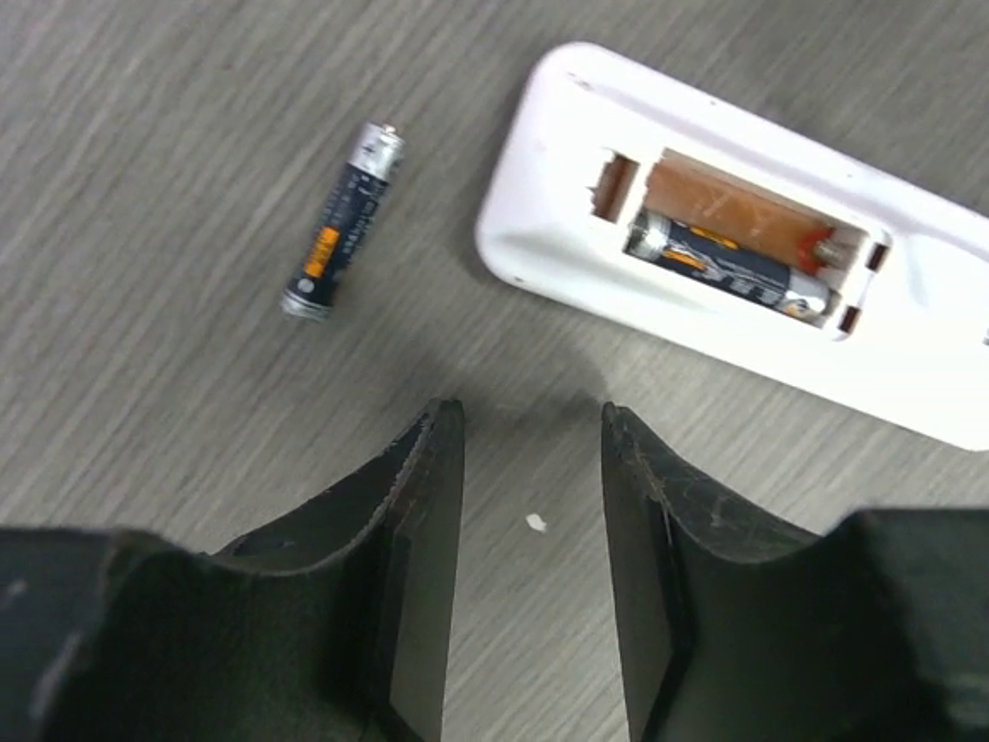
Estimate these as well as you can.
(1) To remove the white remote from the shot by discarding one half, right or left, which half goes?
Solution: right
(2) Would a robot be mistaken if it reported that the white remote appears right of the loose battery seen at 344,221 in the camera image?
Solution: no
